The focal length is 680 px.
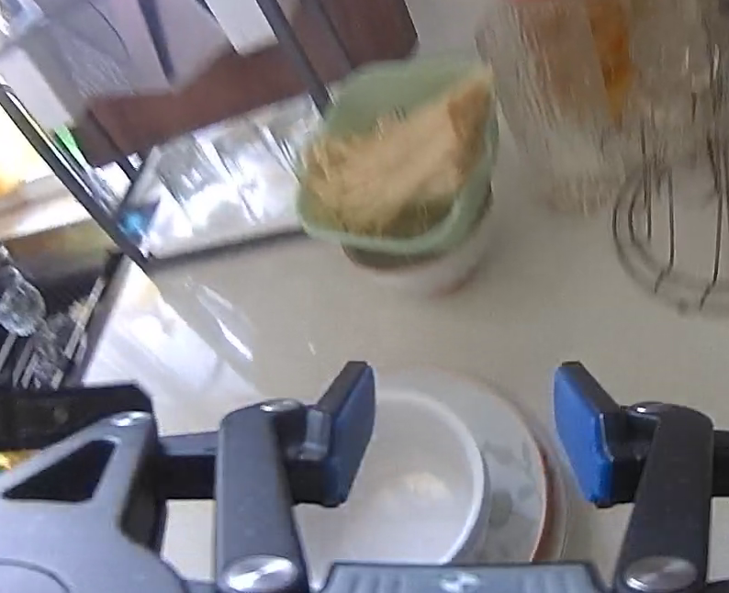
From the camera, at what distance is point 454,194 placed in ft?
1.331

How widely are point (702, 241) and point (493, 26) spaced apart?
219 millimetres

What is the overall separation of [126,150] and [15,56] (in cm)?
19.1

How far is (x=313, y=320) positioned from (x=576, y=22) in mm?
310

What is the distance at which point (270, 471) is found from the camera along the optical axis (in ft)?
0.272

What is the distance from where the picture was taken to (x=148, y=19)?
0.481m

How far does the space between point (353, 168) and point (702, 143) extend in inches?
9.73

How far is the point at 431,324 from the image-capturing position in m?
0.499

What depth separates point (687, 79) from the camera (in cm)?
37.8

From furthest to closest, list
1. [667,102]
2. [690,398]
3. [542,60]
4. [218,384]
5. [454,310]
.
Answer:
1. [218,384]
2. [454,310]
3. [542,60]
4. [667,102]
5. [690,398]

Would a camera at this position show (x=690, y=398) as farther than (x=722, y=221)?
No

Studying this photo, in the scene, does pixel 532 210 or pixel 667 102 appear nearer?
pixel 667 102

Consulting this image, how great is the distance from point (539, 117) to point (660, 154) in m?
0.093

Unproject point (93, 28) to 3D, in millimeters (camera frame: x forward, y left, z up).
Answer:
(486, 225, 205)

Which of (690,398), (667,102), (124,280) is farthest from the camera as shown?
(124,280)

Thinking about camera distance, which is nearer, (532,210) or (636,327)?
(636,327)

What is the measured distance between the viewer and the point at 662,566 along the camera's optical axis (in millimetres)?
57

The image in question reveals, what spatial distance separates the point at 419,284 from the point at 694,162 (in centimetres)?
23.4

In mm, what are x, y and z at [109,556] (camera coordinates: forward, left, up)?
(61, 26, -26)

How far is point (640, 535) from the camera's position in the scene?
63mm

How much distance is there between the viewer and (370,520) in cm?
41.3

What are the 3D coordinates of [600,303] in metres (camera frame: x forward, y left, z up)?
(0.444, -0.160, -0.006)

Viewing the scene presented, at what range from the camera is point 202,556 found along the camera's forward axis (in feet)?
1.491
